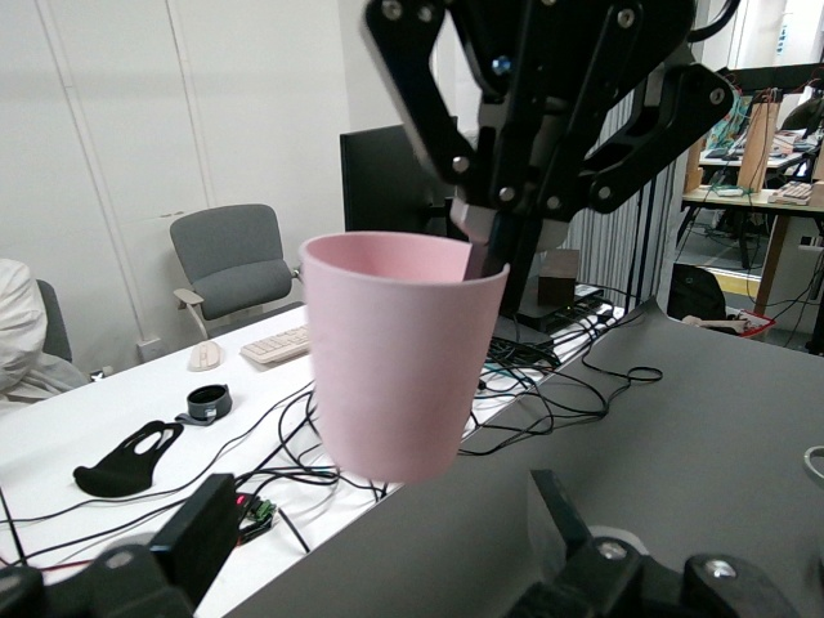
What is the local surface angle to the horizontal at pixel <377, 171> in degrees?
approximately 88 deg
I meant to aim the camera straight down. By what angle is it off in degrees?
approximately 67 deg
